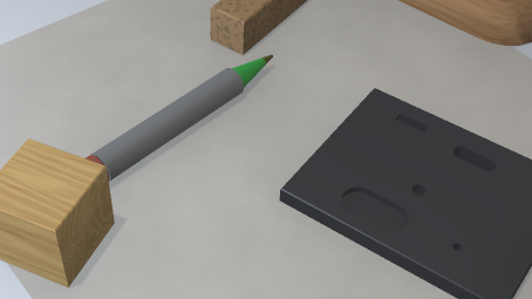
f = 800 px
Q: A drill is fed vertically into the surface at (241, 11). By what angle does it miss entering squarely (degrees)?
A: 0 deg
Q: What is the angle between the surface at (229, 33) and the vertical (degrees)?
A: 0 deg
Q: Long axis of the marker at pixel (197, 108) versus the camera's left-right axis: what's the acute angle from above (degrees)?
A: 47 deg
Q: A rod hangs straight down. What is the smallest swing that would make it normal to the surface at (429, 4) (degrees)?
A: 90 deg
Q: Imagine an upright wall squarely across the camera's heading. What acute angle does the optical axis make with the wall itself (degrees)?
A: 44 deg
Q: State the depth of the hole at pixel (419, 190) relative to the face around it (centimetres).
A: 0.4 cm
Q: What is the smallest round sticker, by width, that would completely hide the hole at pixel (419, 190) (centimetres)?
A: 0.7 cm
